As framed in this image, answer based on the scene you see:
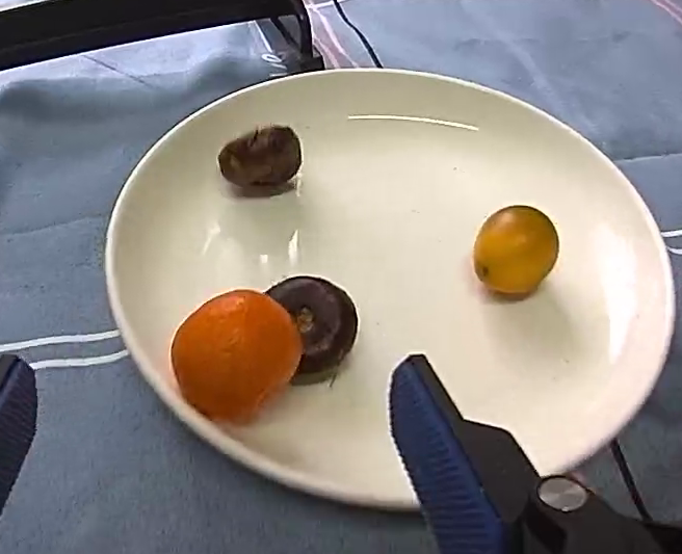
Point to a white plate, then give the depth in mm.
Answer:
[617,200], 306 mm

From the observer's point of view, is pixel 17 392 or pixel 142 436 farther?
pixel 142 436

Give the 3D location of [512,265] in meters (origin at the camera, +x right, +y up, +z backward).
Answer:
(0.074, 0.004, -0.269)

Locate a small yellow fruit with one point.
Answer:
[516,251]

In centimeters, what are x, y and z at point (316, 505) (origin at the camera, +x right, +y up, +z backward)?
(-0.6, -8.5, -22.7)

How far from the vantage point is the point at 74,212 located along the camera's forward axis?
31.8cm

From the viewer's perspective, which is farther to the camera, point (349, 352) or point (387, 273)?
point (387, 273)

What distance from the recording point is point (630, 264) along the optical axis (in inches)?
11.18

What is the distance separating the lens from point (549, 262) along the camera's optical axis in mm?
271

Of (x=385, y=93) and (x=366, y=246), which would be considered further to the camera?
(x=385, y=93)

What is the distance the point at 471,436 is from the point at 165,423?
17.3 cm

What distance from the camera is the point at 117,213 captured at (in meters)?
0.27

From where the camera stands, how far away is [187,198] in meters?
0.30

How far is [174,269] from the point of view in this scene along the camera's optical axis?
277 millimetres

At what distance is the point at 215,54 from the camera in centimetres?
43.3

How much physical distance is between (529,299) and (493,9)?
0.32 metres

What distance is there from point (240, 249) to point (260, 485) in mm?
116

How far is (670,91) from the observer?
43.0 centimetres

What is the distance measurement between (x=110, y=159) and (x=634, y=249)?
0.950 ft
